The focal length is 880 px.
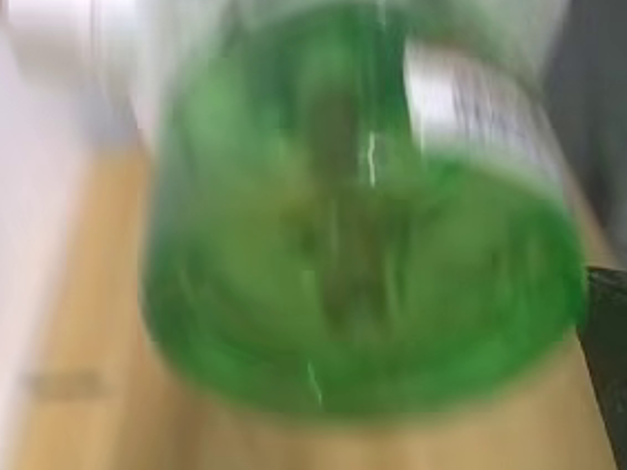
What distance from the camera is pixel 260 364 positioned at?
0.10 metres

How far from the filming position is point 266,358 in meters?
0.10

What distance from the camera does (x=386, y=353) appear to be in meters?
0.10

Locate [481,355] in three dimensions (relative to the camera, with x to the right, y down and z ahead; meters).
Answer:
(0.018, 0.013, 0.099)

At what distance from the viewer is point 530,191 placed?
0.09 meters

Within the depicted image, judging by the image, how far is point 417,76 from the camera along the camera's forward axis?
0.09m

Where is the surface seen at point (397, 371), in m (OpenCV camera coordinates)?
(0.009, 0.015, 0.099)

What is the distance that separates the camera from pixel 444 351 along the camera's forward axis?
98 mm

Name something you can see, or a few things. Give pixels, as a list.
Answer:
- green bottle (357, 238)

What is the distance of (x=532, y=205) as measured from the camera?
93mm

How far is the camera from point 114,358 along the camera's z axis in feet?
1.66
